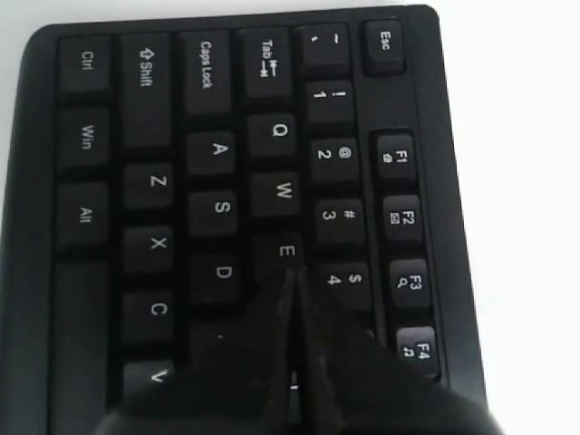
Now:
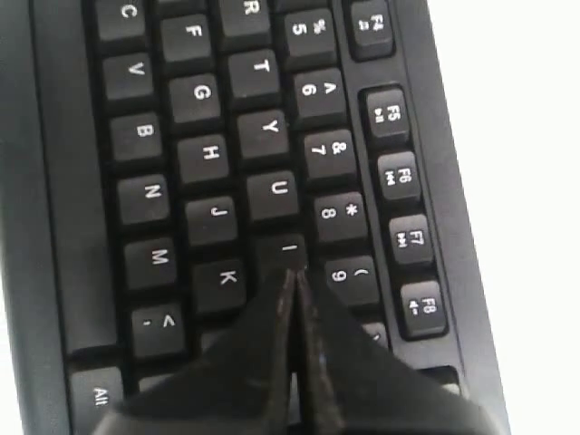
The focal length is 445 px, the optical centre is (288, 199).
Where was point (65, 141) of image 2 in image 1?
out of view
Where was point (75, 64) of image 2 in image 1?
[93, 364]
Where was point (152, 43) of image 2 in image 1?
[180, 346]
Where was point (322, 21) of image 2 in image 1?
hidden
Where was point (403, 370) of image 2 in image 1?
on the gripper
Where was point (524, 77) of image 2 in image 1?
[569, 388]
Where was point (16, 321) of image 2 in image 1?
out of view
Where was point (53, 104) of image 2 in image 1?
[64, 407]
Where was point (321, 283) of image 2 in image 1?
on the gripper
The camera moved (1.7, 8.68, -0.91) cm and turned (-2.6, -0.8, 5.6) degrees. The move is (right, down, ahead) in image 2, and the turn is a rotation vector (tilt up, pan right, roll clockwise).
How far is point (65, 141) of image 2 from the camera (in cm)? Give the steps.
Same point in image 1: out of view, so can't triangulate
Estimated depth ~ 13.6 cm
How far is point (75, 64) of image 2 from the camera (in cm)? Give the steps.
Same point in image 1: (93, 364)
Lens distortion: small
Corrected for the turn = (93, 364) rotated by (2.6, 0.8, -5.6) degrees = (119, 358)
Parallax in y = 358 - 64 = 294 px
Pixels from centre = 358 - 199 = 159 px
Depth = (focal length * move down - pixels from centre * move ahead) / parallax = (445 * 8.68 - 159 * (-0.91)) / 294 = (3862.6 - (-144.69)) / 294 = 4007.29 / 294 = 13.6 cm
